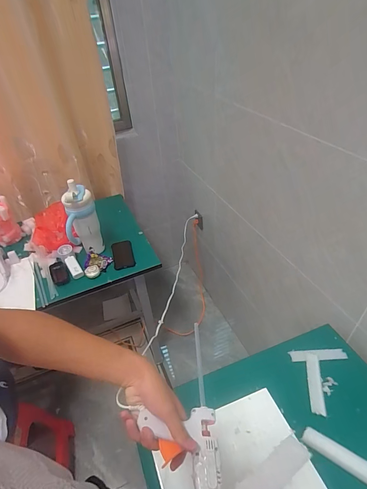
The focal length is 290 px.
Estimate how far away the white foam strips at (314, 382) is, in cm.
70.8
